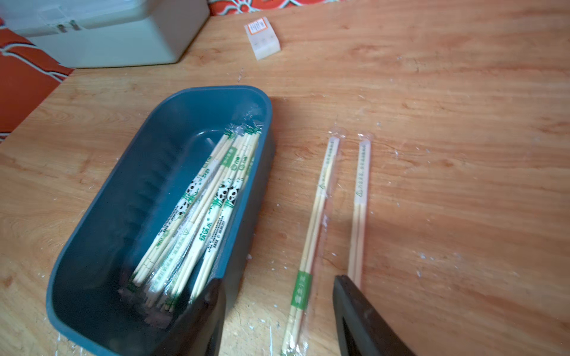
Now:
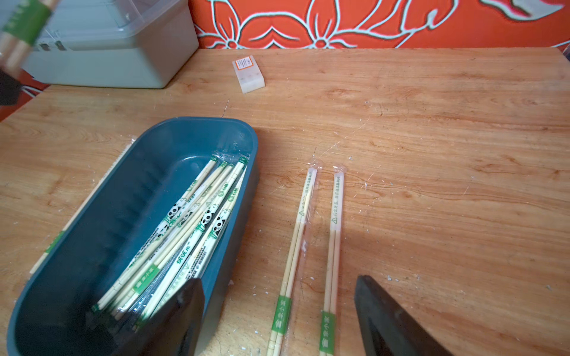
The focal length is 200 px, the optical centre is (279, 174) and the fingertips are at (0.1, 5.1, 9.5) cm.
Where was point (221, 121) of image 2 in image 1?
[233, 89]
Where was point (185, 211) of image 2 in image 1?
[202, 187]
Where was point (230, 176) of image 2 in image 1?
[243, 148]
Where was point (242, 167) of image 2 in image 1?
[256, 138]
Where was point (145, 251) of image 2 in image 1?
[168, 229]
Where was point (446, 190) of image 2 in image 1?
[498, 156]
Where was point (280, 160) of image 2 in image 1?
[299, 130]
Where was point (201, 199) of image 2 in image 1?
[216, 173]
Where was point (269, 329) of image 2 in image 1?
[288, 303]
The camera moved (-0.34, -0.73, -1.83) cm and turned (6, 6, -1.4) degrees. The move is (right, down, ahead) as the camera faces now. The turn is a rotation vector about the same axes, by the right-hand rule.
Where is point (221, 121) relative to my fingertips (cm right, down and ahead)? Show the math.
Same point in image 1: (233, 89)
Lens distortion: small, but non-square pixels can throw off triangulation
Depth by eye ≈ 25.9 cm
Right of the camera ≈ -7.5 cm
Down from the camera ≈ -6.4 cm
Offset = (right, down, depth) − fingertips = (-7.5, -6.4, 25.9) − (0.1, 5.1, 9.5) = (-7.6, -11.5, 16.4) cm
If I closed now, would that point be between the fingertips? no
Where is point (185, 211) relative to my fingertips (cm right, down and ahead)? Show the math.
Same point in image 1: (202, 187)
Lens distortion: small
Without the rotation = (202, 187) rotated by (-6, -6, 1.4) degrees = (175, 207)
Parallax in x = 175 − 185 = -10 px
Pixels from centre = 175 − 279 = -104 px
Depth = (focal length × move right − pixels from centre × move ahead) ÷ parallax = (200 × (-0.34) − (-104) × (-1.83)) ÷ (-10) = (-68 − 190.32) ÷ (-10) = -258.32 ÷ (-10) = 25.8 cm
Right of the camera ≈ -12.1 cm
Down from the camera ≈ 4.5 cm
Offset = (right, down, depth) − fingertips = (-12.1, 4.5, 25.8) − (0.1, 5.1, 9.5) = (-12.2, -0.6, 16.3) cm
If I closed now, would that point be between the fingertips? no
